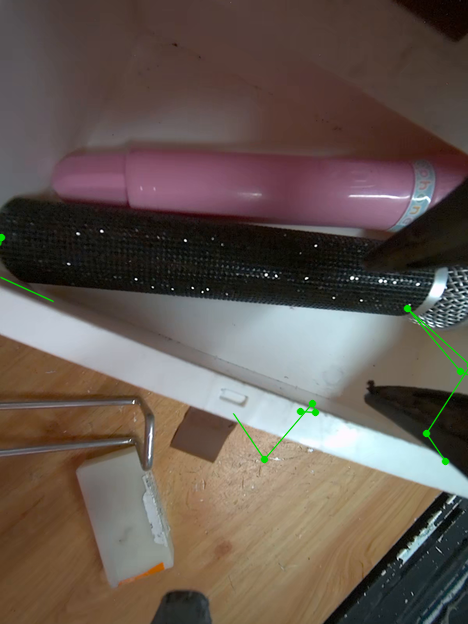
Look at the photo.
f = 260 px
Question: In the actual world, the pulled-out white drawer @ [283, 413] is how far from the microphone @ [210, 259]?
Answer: 0.079 m

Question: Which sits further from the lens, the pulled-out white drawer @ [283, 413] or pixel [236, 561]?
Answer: Pixel [236, 561]

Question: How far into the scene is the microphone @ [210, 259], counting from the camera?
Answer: 0.132 m

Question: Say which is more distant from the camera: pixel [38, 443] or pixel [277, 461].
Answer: Pixel [277, 461]

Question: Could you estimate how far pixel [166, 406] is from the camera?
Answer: 0.225 m

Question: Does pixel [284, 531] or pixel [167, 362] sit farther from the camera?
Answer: Pixel [284, 531]

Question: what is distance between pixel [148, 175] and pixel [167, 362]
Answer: 0.101 m

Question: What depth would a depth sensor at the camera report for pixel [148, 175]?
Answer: 0.138 m

